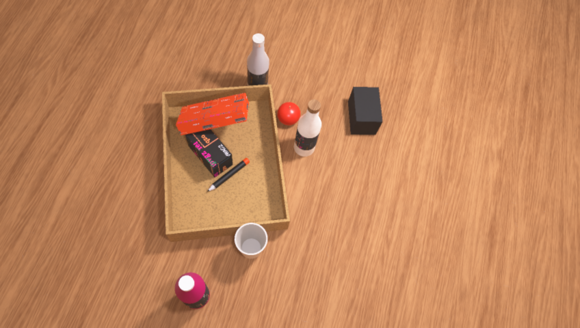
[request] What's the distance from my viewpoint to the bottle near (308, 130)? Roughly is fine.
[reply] 1.2 m
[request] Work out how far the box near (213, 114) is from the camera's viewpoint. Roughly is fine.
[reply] 1.2 m
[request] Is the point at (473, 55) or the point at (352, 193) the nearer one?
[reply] The point at (352, 193)
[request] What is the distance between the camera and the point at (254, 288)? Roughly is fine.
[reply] 1.1 m
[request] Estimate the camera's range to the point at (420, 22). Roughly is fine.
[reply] 1.5 m
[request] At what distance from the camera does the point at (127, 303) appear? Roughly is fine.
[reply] 1.1 m
